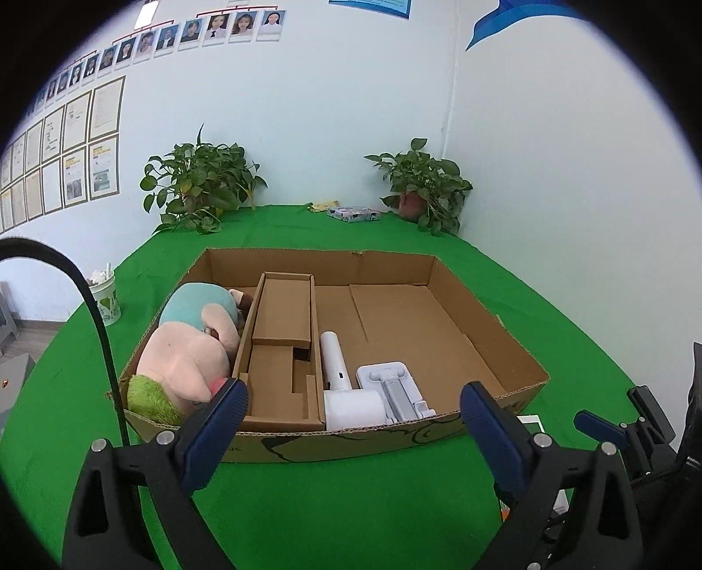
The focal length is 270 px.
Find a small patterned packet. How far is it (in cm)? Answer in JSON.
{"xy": [353, 214], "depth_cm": 95.5}
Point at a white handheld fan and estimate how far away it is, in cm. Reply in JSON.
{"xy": [346, 399], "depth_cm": 22.9}
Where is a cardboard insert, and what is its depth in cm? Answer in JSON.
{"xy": [281, 350], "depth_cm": 29.2}
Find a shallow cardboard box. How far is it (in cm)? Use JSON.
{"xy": [333, 443], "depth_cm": 19.9}
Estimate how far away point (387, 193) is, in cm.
117.1
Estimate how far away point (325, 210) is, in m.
1.063
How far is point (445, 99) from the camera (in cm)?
93.9
